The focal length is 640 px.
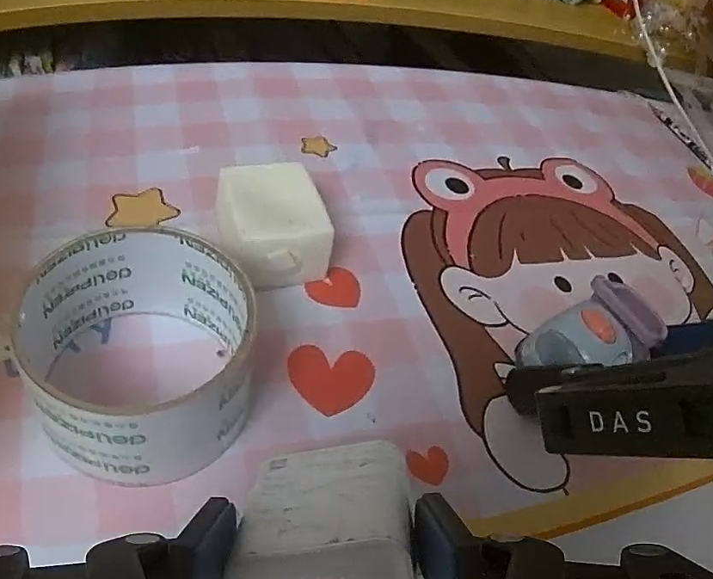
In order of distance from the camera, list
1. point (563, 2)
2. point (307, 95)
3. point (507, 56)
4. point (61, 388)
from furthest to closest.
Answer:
1. point (507, 56)
2. point (563, 2)
3. point (307, 95)
4. point (61, 388)

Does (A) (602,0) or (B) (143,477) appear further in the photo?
(A) (602,0)

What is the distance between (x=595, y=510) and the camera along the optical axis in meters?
0.23

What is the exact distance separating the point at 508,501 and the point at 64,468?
0.16 metres

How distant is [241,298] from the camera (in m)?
0.21

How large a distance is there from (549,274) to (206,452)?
0.20 m

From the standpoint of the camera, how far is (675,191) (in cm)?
41.4

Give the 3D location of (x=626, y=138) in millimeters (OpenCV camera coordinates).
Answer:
(206, -119, 452)

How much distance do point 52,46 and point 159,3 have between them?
11.9 centimetres

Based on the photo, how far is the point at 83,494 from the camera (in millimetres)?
193

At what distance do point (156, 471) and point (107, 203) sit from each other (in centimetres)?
15.3

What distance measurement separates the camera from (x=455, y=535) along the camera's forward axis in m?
0.11

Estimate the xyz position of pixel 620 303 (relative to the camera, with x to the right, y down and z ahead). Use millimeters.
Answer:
(104, 4, 238)

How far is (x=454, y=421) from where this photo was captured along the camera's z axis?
243mm

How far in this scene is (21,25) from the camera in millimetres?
363

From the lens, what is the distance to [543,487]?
0.23 meters
